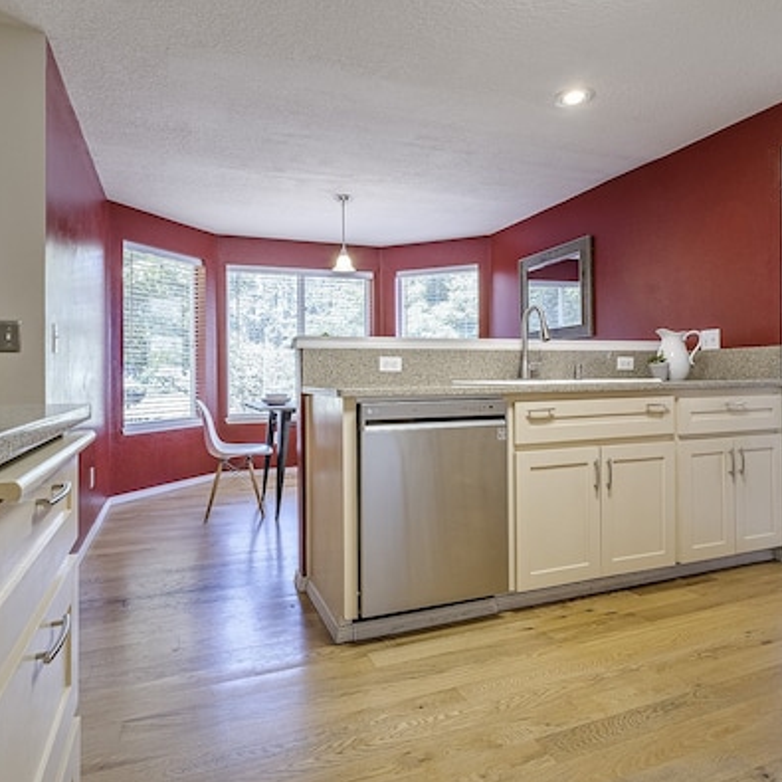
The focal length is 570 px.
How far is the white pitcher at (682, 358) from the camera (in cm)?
305.3
